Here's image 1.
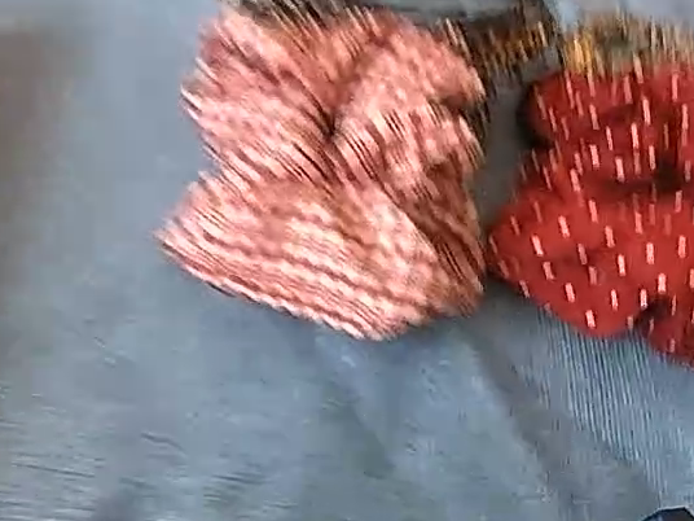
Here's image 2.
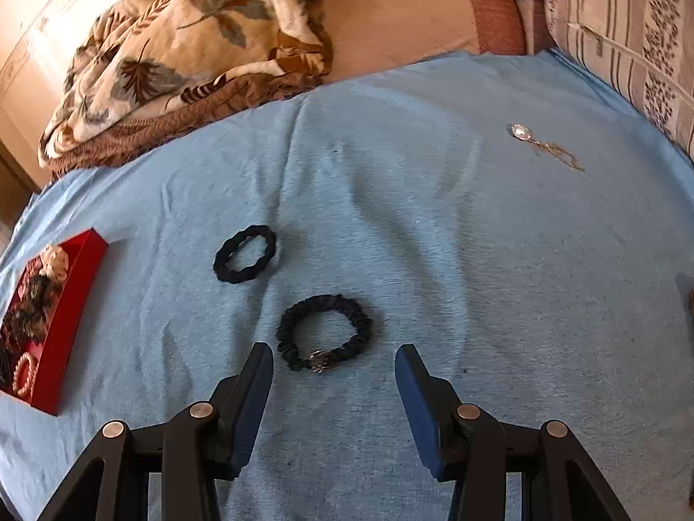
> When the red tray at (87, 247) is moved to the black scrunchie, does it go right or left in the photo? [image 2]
right
